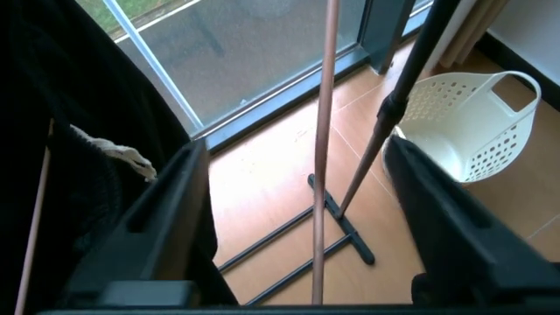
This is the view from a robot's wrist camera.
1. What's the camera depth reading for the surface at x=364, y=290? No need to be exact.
It's 0.99 m away.
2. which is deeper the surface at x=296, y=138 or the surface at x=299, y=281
The farther one is the surface at x=296, y=138.
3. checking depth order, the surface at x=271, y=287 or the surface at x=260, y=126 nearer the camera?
Closer: the surface at x=271, y=287
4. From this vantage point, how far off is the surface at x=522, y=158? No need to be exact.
That's 1.14 m.
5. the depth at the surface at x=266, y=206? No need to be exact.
The camera is 1.11 m from the surface at x=266, y=206.
